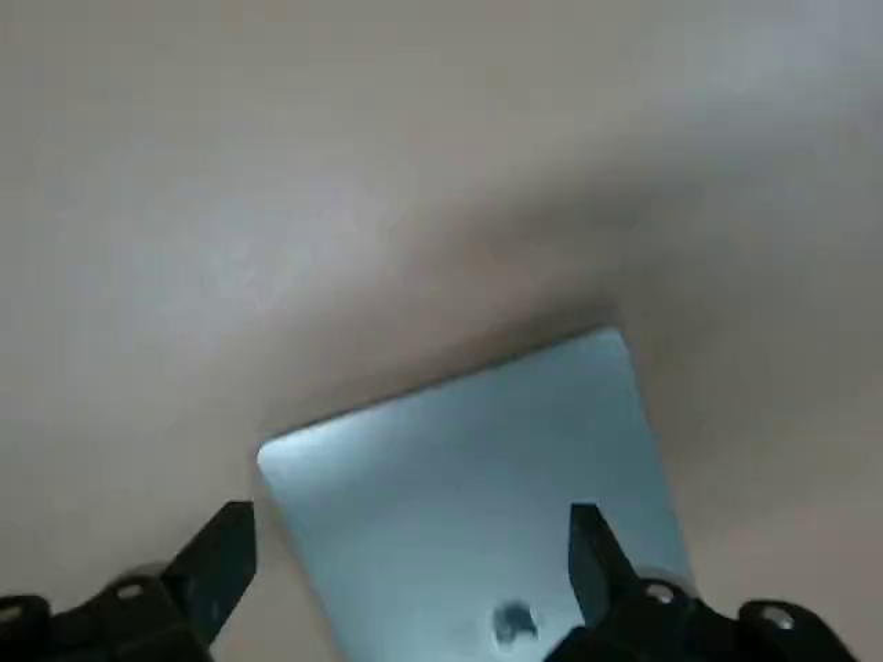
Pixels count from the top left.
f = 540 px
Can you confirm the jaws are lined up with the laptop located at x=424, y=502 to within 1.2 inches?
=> No
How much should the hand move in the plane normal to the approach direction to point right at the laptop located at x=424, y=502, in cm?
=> 0.5 centimeters left; 6.2 centimeters down
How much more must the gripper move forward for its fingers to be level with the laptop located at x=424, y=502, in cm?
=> 14.5 centimeters
